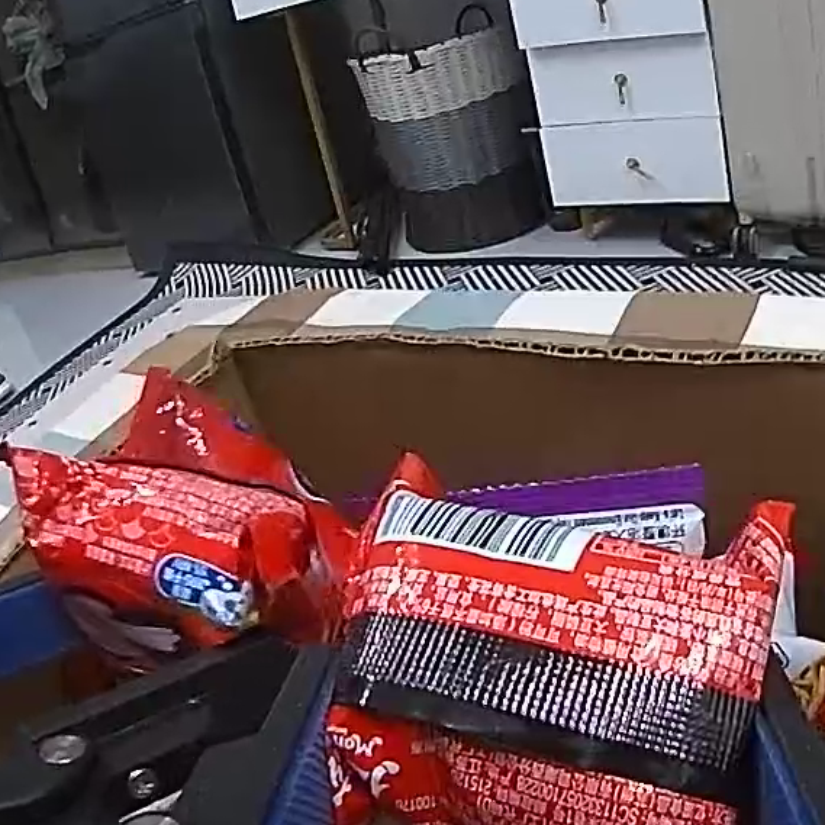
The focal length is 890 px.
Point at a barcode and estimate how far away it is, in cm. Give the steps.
Location: (508, 537)
Endpoints: (383, 514), (583, 545)
Apparent span = sqrt((583 - 383)**2 + (545 - 514)**2) = 202 px
Physical span ~ 2.7 cm
Depth = focal length * physical span / apparent span = 890 * 2.7 / 202 = 11.9 cm
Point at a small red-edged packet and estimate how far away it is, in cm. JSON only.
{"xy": [193, 524], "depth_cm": 15.4}
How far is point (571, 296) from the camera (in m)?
0.465
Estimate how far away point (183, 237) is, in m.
2.130
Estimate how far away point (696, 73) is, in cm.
142.0
